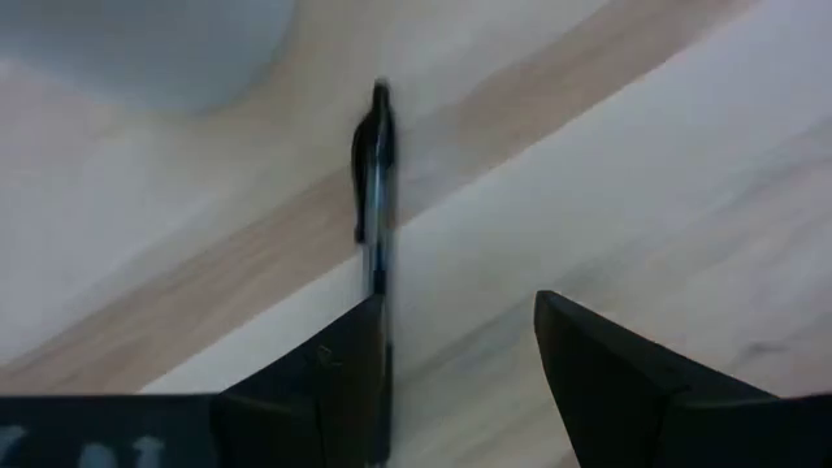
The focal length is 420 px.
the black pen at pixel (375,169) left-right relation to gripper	Left
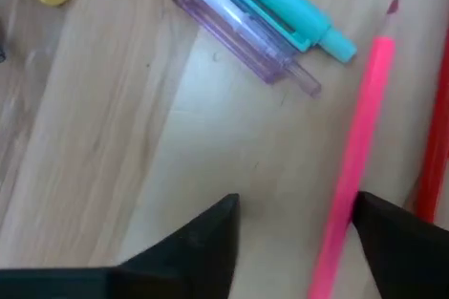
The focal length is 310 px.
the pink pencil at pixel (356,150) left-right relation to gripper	Right
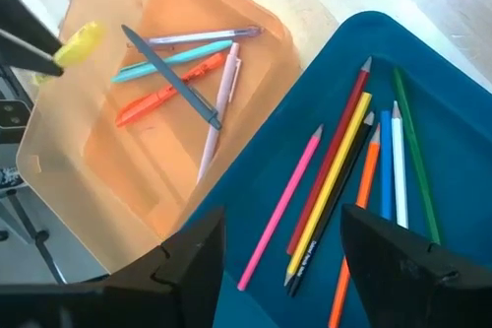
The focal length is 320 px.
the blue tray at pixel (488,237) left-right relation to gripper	Right
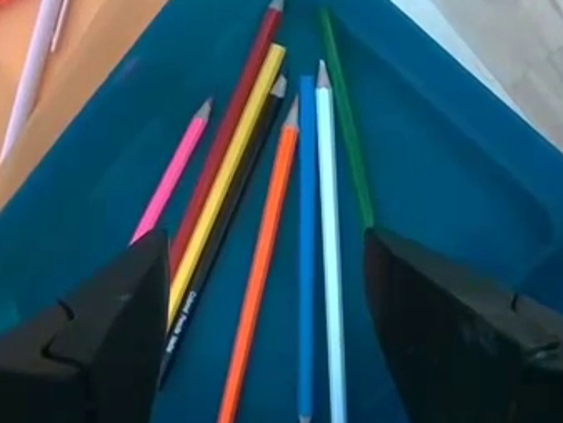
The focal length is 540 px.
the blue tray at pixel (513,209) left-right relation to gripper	Right
